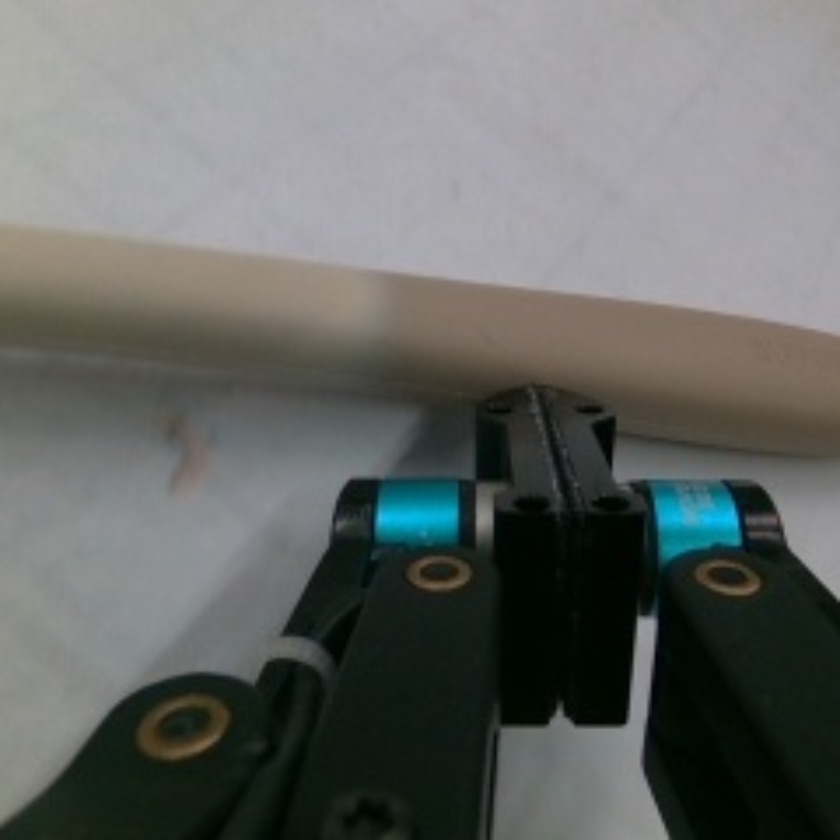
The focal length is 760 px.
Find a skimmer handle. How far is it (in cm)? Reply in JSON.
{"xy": [250, 316], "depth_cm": 8.4}
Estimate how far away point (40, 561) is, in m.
0.09
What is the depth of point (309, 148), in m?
0.13
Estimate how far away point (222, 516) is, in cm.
9.6
